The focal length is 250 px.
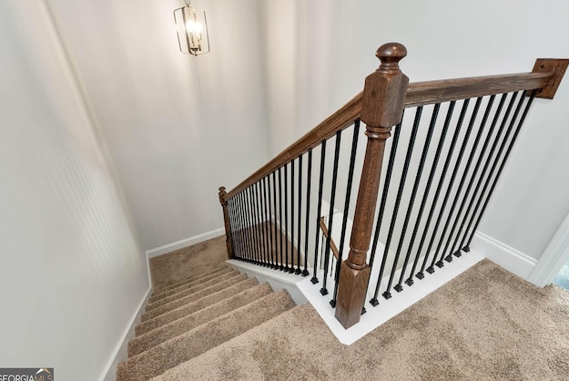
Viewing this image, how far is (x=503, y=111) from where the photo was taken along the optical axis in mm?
1309

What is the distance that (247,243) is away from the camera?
9.94ft

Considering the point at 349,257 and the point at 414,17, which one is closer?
the point at 349,257

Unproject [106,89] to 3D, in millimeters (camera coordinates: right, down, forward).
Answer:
(-1997, -1130, 2790)

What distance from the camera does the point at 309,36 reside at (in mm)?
2577

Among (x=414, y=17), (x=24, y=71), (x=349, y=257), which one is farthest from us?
(x=414, y=17)

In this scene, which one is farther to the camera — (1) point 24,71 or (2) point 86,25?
(2) point 86,25

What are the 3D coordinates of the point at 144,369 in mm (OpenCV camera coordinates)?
(-763, 975, 1336)

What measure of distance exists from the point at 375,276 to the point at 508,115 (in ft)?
6.74

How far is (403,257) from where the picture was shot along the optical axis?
2.22 meters

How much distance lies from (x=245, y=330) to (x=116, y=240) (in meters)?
1.56

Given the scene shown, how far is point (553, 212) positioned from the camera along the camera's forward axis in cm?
124

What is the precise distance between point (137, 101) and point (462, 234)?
3531 mm

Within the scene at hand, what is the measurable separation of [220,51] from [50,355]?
10.8ft

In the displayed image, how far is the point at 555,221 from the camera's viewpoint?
1.24m

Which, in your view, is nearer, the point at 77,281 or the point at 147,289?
the point at 77,281

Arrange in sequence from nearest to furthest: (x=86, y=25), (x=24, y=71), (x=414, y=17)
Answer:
(x=24, y=71)
(x=414, y=17)
(x=86, y=25)

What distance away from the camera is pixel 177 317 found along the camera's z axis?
2.03m

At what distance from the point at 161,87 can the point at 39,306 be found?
2.72 metres

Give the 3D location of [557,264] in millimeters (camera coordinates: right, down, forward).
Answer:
(1440, 392, 1277)

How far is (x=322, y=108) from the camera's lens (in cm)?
267

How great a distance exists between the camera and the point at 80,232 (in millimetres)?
1543

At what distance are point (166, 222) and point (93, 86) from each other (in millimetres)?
1956
